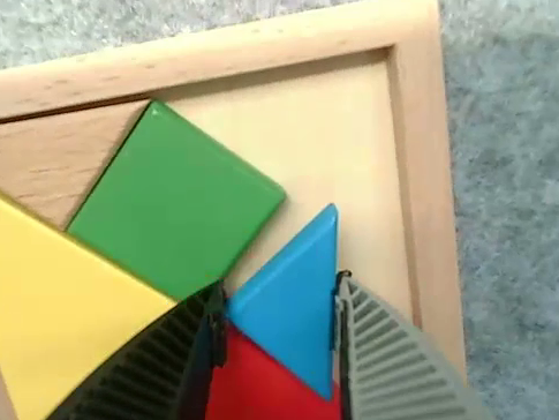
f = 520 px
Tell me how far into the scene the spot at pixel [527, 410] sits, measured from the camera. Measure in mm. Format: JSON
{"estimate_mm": 145}
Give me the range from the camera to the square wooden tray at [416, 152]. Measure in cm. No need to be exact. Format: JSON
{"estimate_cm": 12}
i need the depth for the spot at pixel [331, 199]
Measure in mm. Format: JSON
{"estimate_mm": 125}
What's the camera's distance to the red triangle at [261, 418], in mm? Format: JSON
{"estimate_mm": 130}
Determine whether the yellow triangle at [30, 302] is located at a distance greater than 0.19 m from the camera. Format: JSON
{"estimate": false}
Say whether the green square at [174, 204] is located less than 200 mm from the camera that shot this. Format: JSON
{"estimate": true}
